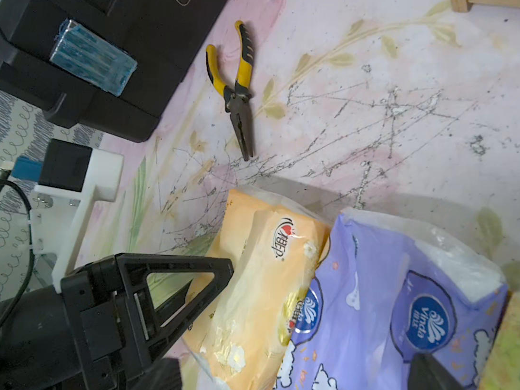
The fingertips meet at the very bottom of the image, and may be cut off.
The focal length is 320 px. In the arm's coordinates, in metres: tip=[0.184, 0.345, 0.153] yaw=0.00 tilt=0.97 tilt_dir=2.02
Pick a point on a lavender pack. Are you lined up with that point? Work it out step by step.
Lavender pack: pixel (372, 331)
Where the gripper would land if lowered straight down: (389, 352)
Offset right in the image ≈ -0.009 m
Offset up in the image ≈ 0.009 m
Image right, in the arm's axes = (cos(yaw), sin(yaw)) = (cos(0.00), sin(0.00)) = (1.000, 0.000)
Image up, in the arm's axes = (-sin(yaw), cos(yaw)) = (0.000, 1.000)
Move = offset right × image right + offset up × image up = -0.009 × (1.000, 0.000) + 0.009 × (0.000, 1.000) = (-0.009, 0.009) m
Goal = tip + move = (0.184, 0.345) + (-0.009, 0.009) = (0.175, 0.354) m
Distance to move = √((-0.009)² + 0.009²) = 0.013 m
Lined up (within 0.02 m)? 0.013 < 0.02, so yes
